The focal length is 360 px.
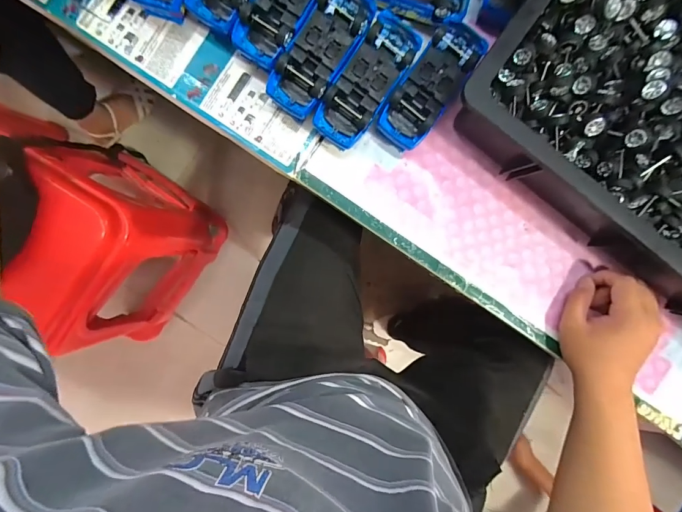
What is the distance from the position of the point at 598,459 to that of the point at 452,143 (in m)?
0.355

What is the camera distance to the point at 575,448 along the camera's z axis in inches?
14.80

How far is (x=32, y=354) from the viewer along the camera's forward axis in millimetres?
266

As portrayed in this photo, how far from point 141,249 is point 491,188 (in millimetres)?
589

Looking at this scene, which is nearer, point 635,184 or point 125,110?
point 635,184

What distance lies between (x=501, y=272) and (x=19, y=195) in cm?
67.6

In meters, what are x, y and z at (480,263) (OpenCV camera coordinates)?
(0.158, 0.008, 0.406)

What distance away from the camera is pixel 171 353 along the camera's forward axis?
42.02 inches

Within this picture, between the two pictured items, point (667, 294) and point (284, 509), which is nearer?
point (284, 509)

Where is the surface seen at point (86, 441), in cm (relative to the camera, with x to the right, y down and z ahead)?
(-16.1, 11.7, 22.6)

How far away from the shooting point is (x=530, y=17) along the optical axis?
312 millimetres

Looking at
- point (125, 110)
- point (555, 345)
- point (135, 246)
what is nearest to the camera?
point (555, 345)

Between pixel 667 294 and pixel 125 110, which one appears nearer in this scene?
pixel 667 294

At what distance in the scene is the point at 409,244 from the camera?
0.400m

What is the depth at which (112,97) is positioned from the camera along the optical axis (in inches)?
40.65

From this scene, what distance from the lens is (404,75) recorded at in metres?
0.361

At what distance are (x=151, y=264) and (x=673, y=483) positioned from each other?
1.947 metres

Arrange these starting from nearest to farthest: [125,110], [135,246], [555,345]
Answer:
[555,345] → [135,246] → [125,110]

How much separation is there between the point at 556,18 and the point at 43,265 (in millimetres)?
691

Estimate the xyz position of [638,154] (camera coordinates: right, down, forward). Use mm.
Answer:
(296, -101, 356)

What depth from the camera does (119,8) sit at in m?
0.374

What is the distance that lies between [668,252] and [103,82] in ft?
4.385

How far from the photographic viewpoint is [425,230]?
0.401 meters
